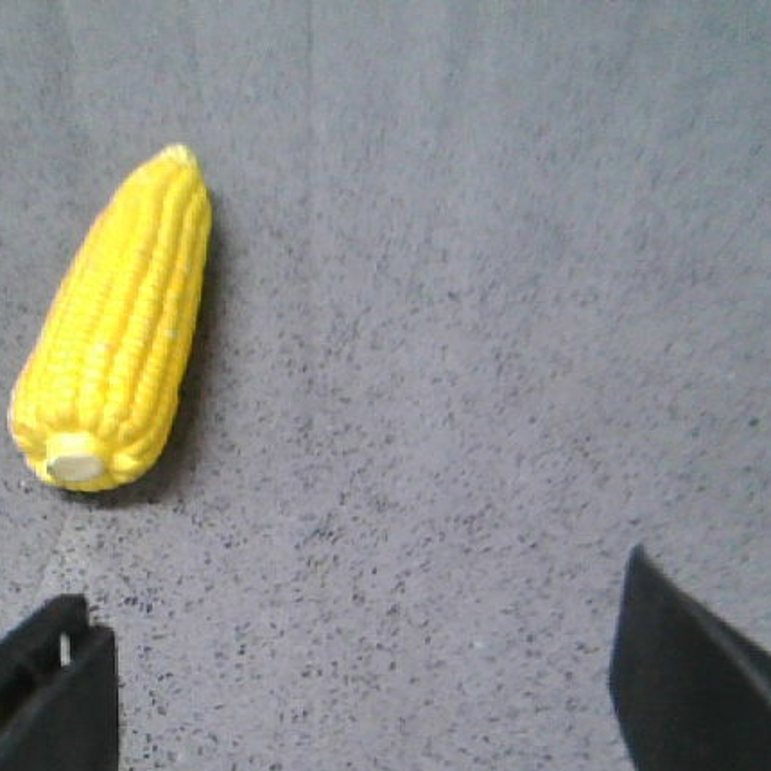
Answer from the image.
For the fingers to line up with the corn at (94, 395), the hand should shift 8 cm to the left.
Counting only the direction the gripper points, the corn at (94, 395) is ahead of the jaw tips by 15 cm.
